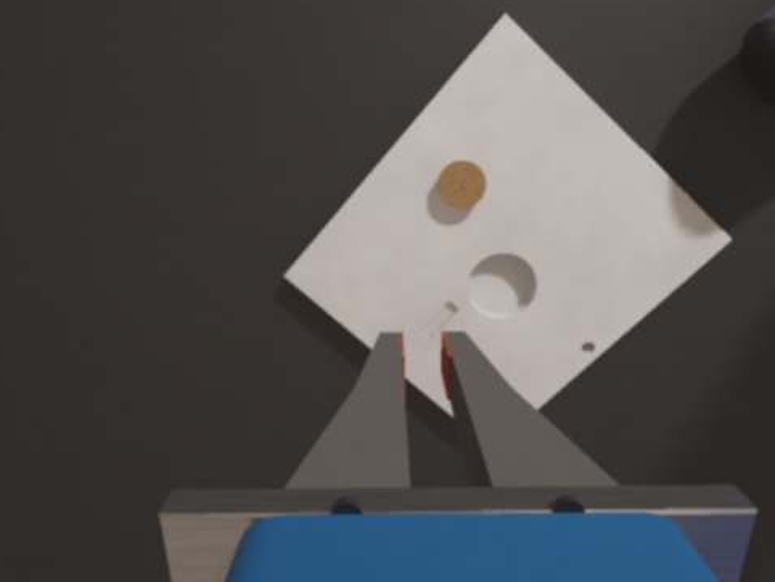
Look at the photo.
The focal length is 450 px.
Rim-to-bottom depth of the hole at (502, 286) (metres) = 0.011 m
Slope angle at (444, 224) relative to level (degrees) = 0°
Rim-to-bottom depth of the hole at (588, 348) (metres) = 0.008 m
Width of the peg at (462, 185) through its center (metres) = 0.028 m
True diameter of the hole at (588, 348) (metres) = 0.009 m
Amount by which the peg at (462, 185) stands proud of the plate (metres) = 0.007 m
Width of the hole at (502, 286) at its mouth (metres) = 0.044 m
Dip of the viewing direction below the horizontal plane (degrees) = 72°
